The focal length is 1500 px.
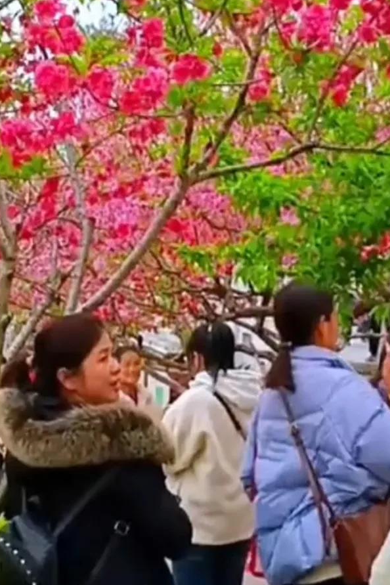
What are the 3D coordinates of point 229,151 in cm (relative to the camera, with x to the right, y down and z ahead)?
(12, -47, 504)

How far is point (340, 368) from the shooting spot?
454 centimetres

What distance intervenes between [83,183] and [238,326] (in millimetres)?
5431

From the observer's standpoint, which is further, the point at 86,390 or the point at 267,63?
the point at 267,63

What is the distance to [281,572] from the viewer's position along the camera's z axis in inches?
179

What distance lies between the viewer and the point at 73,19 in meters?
4.47

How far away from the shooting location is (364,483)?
177 inches

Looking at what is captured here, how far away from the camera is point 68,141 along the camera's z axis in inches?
195

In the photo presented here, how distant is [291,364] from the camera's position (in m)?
4.56

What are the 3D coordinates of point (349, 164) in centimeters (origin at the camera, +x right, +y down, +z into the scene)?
(49, -41, 478)

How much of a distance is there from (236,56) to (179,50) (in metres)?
0.35

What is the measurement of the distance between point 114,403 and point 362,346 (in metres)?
15.0

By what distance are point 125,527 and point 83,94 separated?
5.36ft

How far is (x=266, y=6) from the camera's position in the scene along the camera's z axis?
4.50m

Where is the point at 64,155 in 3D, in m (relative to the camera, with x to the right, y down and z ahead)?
(-0.46, -0.48, 5.27)

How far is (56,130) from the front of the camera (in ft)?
15.9

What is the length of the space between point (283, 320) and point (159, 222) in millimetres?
545

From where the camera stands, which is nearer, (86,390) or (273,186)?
(86,390)

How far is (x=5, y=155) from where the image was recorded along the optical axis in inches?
183

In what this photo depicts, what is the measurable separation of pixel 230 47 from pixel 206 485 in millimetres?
1851
